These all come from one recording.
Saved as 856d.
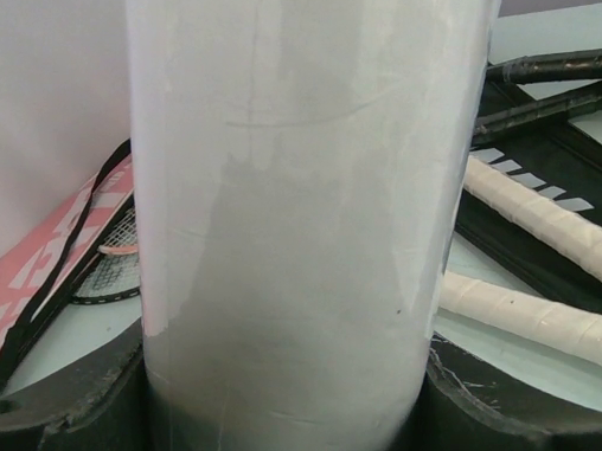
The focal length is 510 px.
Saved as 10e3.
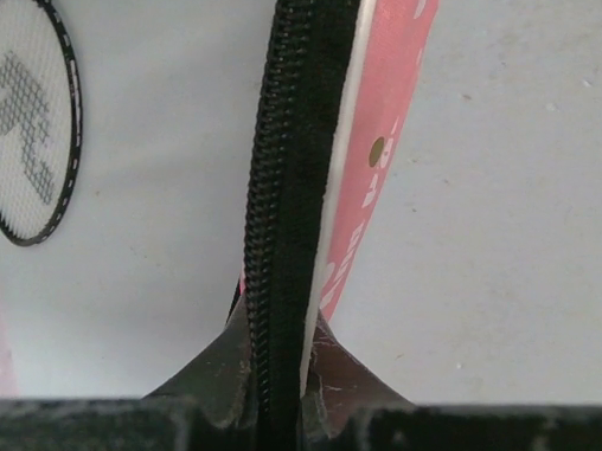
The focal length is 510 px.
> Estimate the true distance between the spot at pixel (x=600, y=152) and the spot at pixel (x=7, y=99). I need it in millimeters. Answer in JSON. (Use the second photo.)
{"estimate_mm": 475}
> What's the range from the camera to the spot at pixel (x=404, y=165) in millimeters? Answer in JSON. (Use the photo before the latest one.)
{"estimate_mm": 69}
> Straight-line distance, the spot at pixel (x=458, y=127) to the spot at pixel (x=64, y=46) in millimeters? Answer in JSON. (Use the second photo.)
{"estimate_mm": 312}
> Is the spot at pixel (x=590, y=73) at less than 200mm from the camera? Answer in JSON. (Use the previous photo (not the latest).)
{"estimate": false}
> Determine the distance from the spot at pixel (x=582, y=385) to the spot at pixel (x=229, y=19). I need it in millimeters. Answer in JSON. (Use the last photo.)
{"estimate_mm": 248}
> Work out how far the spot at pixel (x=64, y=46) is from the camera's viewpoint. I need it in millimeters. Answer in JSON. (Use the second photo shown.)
{"estimate_mm": 385}
